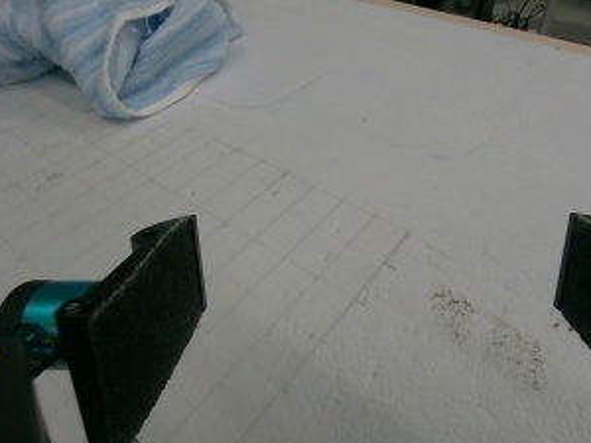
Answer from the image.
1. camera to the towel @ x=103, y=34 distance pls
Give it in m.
0.286
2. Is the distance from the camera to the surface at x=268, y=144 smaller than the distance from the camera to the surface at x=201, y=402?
No.
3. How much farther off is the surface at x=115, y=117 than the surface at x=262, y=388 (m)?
0.139
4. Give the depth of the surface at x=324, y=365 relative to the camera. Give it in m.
0.160
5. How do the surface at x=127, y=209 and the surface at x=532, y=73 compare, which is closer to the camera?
surface at x=127, y=209
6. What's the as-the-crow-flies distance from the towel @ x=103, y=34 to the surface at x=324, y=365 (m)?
0.254
